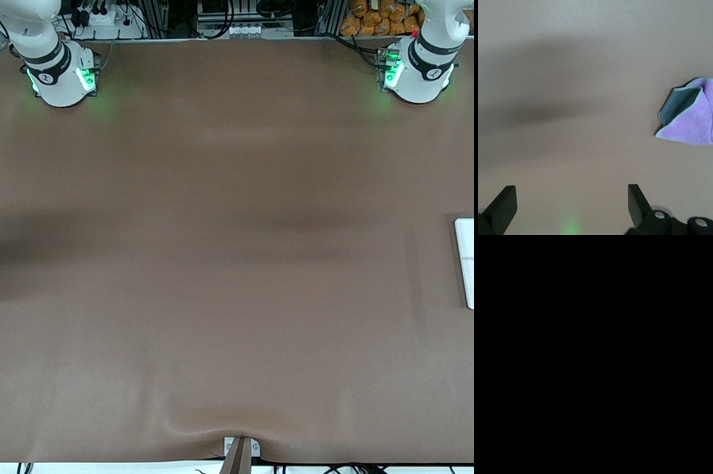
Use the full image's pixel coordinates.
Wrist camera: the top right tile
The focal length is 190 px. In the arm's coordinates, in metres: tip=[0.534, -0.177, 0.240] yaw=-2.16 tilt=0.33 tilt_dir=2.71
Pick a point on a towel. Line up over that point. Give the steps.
Towel: pixel (695, 117)
Spot straight below the gripper: (572, 95)
Error right in the picture: about 0.246 m
Error up in the picture: about -0.040 m
Picture right, in the arm's axes = (cos(yaw), sin(yaw)) = (cos(-2.16), sin(-2.16)) = (-0.556, -0.831)
Picture up, in the arm's axes = (-sin(yaw), cos(yaw)) = (0.831, -0.556)
Move = error right * picture right + error up * picture up = 0.246 * (-0.556, -0.831) + (-0.040) * (0.831, -0.556) = (-0.170, -0.182) m
New position = tip + move = (0.534, -0.177) + (-0.170, -0.182) = (0.364, -0.359) m
Length of the move = sqrt((-0.170)^2 + (-0.182)^2) = 0.249 m
Lined up to begin with (within 0.02 m)? 0.249 >= 0.02, so no
